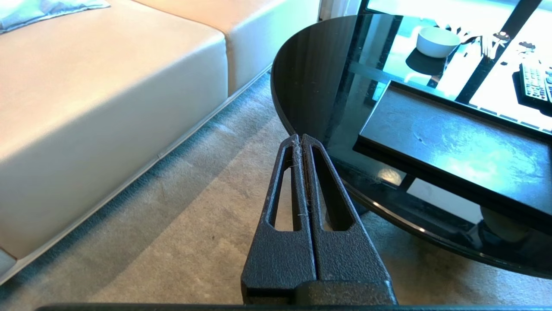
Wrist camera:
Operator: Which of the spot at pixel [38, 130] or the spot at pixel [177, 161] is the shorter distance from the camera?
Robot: the spot at pixel [38, 130]
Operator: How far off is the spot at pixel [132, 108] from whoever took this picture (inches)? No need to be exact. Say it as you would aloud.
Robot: twenty-eight inches
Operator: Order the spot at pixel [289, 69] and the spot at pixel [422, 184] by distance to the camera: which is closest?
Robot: the spot at pixel [422, 184]
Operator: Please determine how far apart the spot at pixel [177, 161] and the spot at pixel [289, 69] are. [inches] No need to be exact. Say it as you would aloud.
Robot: twenty-four inches
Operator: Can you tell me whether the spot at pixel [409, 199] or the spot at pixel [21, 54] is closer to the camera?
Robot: the spot at pixel [409, 199]
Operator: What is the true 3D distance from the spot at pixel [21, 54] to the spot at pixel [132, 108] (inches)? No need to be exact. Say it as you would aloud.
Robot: twelve inches
